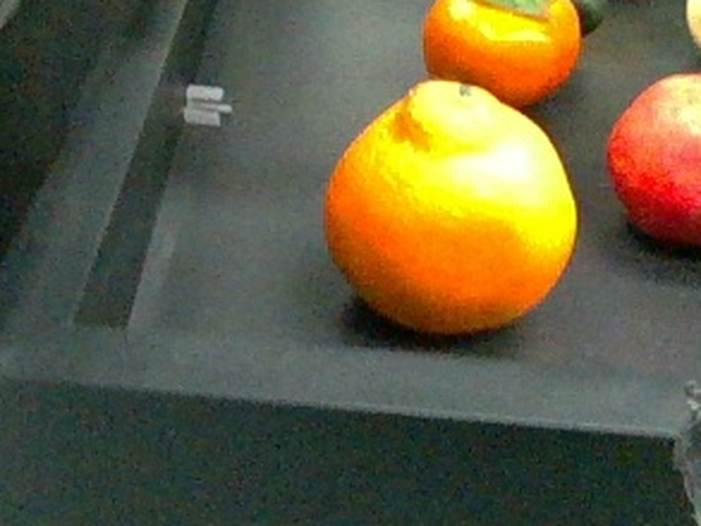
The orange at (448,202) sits 325 mm from the camera.
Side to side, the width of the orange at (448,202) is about 87 mm.
